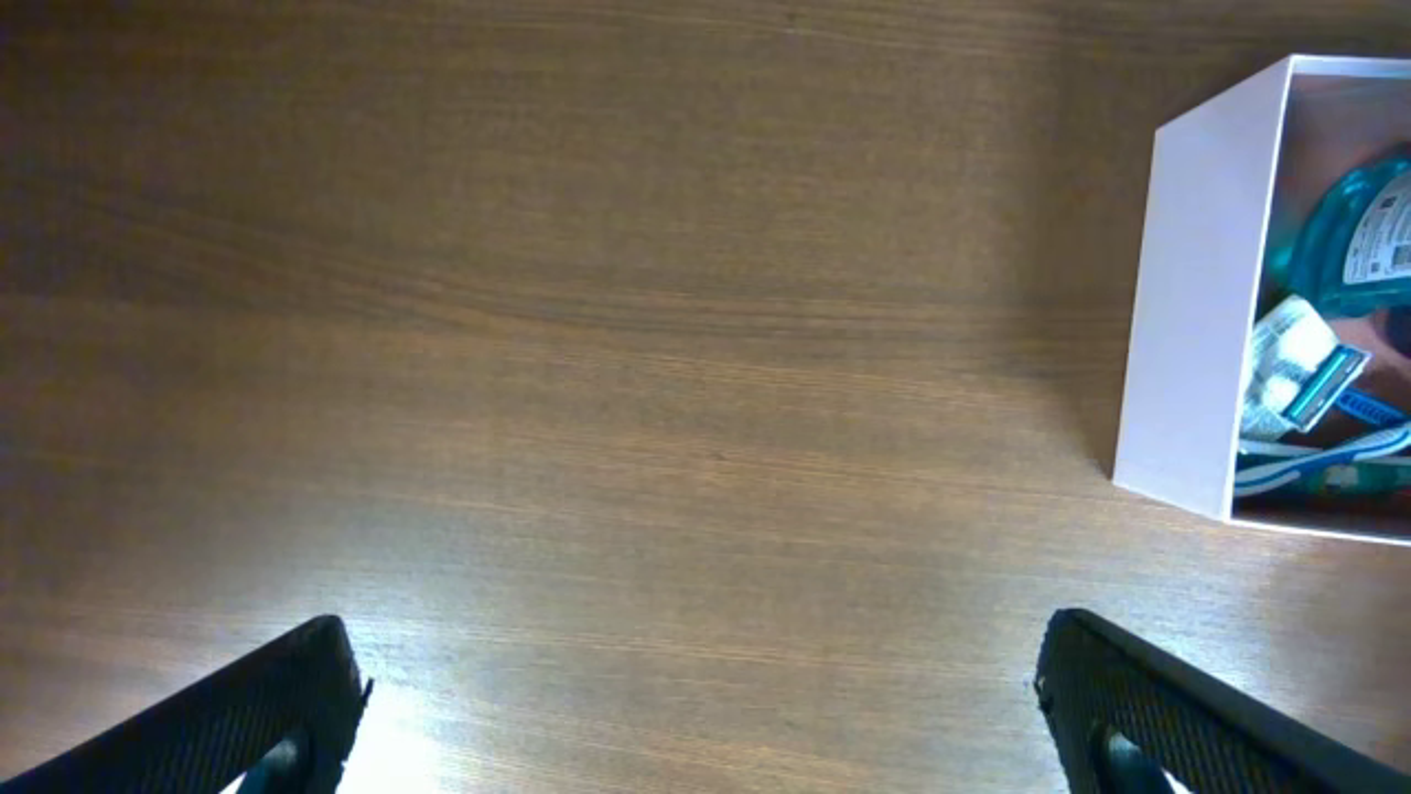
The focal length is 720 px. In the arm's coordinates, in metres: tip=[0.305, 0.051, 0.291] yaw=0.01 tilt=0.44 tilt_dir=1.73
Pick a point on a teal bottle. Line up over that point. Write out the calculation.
Teal bottle: pixel (1345, 265)
Going straight down, the gripper lands at: (745, 448)
Gap right in the picture ~ 0.282 m
Gap up in the picture ~ 0.093 m
Picture right, in the arm's axes = (cos(yaw), sin(yaw)) = (cos(0.01), sin(0.01)) = (1.000, 0.010)
Picture up, in the arm's axes = (-sin(yaw), cos(yaw)) = (-0.010, 1.000)
Move = gap right * picture right + gap up * picture up = 0.282 * (1.000, 0.010) + 0.093 * (-0.010, 1.000) = (0.281, 0.096) m
New position = tip + move = (0.305, 0.051) + (0.281, 0.096) = (0.586, 0.147) m
Distance to move = sqrt(0.281**2 + 0.096**2) = 0.297 m
Lined up to begin with (within 0.02 m)? 0.297 >= 0.02, so no
